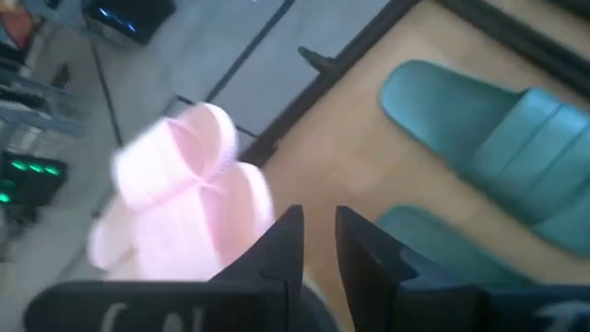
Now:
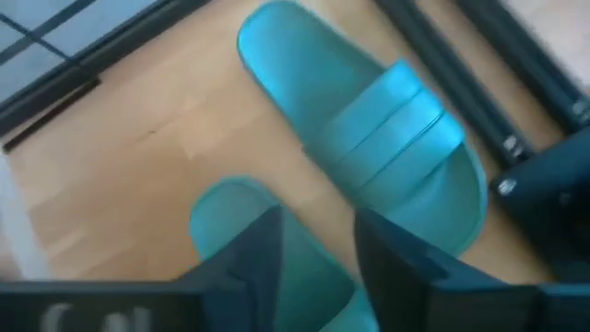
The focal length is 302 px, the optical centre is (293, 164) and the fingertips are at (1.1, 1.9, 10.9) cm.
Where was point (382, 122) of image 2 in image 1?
[528, 141]
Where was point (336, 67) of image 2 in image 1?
[469, 102]
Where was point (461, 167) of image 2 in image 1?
out of view
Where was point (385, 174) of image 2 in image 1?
[540, 185]
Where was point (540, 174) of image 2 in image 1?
out of view
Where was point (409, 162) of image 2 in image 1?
[563, 172]
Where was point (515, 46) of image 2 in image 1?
out of view
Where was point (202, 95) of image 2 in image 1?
[356, 145]
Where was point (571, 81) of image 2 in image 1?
out of view
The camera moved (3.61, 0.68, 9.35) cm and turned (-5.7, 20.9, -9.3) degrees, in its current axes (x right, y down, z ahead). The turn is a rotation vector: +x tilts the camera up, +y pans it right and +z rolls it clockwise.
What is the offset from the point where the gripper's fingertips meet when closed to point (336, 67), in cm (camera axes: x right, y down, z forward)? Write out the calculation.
Same point in image 1: (469, 102)
Lens distortion: small
Corrected for the turn = (469, 102) rotated by (5.7, -20.9, 9.3) degrees = (354, 98)
Shift in y = 98 − 67 = 31 px
Pixels from centre = 98 − 164 = -66 px
Depth = (focal length × move down − pixels from centre × move ahead) / shift = (302 × 0.68 − (-66) × 9.35) / 31 = (205.36 − (-617.1)) / 31 = 822.46 / 31 = 26.5 cm
Right of the camera = (x − centre x) × depth / focal length = (336 − 293) × 26.5 / 302 = 3.8 cm
Down from the camera = (y − centre y) × depth / focal length = (67 − 164) × 26.5 / 302 = -8.5 cm
Offset = (right, down, depth) − fingertips = (3.8, -8.5, 26.5) − (1.1, 1.9, 10.9) = (2.7, -10.4, 15.6) cm
Between the fingers? no
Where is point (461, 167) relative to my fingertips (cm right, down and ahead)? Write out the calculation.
Same point in image 1: out of view, so can't triangulate
Depth by eye ≈ 22.9 cm
Right of the camera ≈ 12.9 cm
Down from the camera ≈ 0.2 cm
Offset = (right, down, depth) − fingertips = (12.9, 0.2, 22.9) − (1.1, 1.9, 10.9) = (11.8, -1.7, 12.0) cm
Between the fingers? no
